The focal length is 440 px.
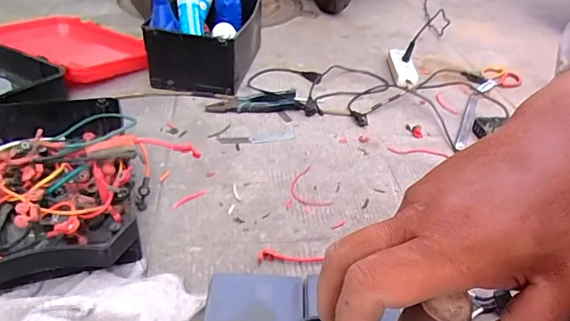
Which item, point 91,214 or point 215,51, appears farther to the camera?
point 215,51

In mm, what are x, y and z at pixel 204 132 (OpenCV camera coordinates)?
(-151, -52, 863)

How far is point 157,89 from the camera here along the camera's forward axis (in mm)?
988

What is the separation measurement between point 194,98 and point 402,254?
2.769ft

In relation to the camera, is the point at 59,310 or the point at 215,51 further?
the point at 215,51

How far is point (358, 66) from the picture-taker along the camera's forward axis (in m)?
1.13

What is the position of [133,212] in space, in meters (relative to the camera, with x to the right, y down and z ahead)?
(-0.223, 0.078, 0.674)

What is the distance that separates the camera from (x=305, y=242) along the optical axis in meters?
0.65

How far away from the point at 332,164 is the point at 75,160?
1.333ft

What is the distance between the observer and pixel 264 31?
1262 mm

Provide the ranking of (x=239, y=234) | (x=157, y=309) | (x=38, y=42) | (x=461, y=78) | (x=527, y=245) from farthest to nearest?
1. (x=38, y=42)
2. (x=461, y=78)
3. (x=239, y=234)
4. (x=157, y=309)
5. (x=527, y=245)

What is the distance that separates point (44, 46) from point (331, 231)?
992mm

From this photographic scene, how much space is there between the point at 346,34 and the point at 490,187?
1.20 metres

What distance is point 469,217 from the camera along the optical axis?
181 mm

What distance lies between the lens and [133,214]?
673 mm

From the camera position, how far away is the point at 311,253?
0.63m

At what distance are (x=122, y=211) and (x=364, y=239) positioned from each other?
54.3 cm

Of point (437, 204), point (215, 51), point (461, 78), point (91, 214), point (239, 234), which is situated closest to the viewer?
point (437, 204)

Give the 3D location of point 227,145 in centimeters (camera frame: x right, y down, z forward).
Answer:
(-10.4, -2.6, 83.1)

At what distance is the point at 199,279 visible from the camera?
0.58m

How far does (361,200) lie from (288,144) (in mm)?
194

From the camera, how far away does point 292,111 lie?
92.8 cm
